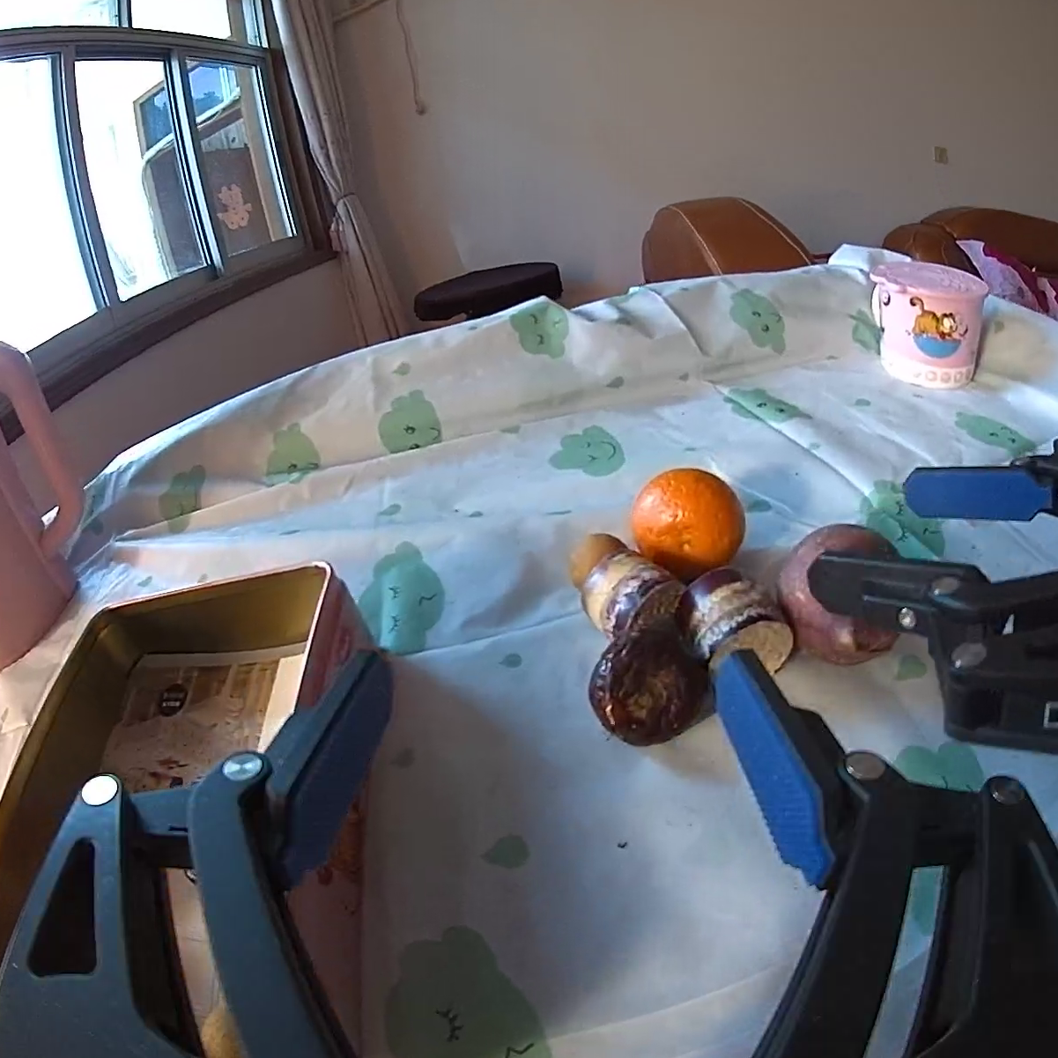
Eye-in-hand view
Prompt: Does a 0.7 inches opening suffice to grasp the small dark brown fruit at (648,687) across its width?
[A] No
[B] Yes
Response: A

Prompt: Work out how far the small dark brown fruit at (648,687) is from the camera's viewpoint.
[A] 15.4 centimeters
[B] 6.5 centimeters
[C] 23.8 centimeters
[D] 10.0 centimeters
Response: A

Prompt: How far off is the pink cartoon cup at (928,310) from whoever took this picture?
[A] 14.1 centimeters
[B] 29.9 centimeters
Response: B

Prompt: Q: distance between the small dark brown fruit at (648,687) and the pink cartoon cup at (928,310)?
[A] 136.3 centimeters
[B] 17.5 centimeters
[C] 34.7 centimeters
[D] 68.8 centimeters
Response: C

